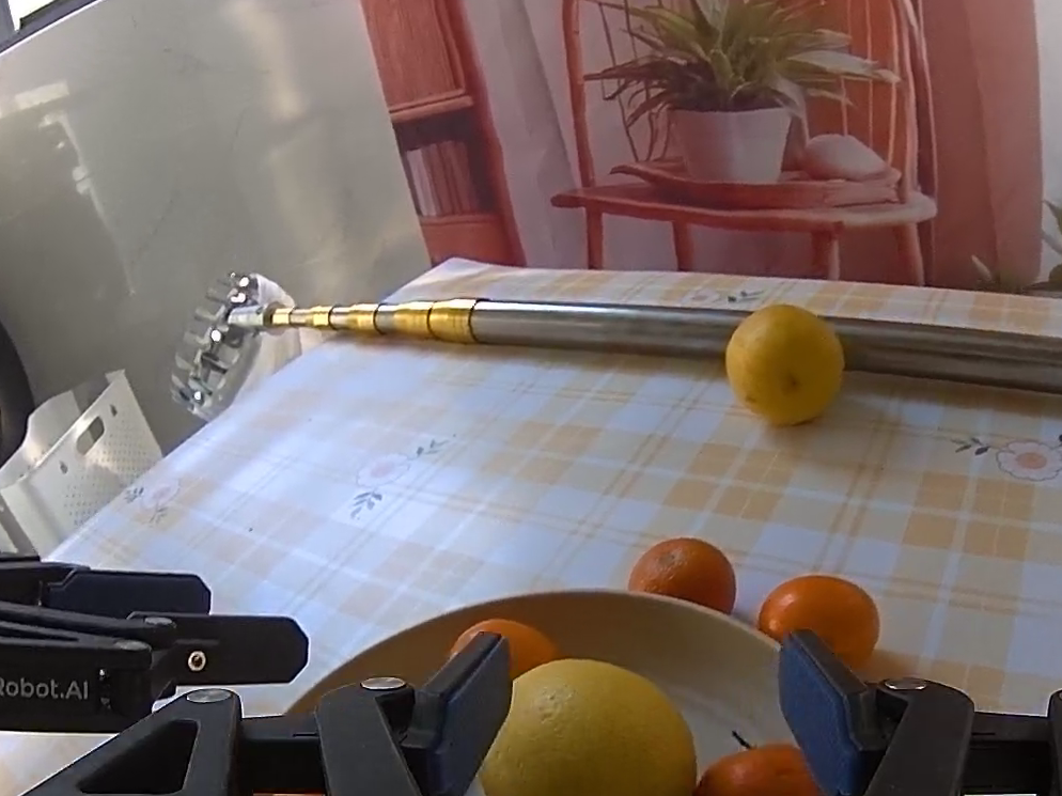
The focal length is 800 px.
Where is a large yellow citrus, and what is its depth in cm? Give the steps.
Pixel: (784, 352)
Opposite edges: (735, 330), (835, 396)
Apparent size = √((835 - 735)² + (396 - 330)²) = 120 px
True size ≈ 5.5 cm
Distance from the camera = focal length × true size / apparent size = 800 × 5.5 / 120 = 36.7 cm
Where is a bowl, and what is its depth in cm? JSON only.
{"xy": [713, 665], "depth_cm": 24.3}
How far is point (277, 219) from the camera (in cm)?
125.0
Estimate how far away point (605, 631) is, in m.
0.261
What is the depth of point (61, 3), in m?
1.003
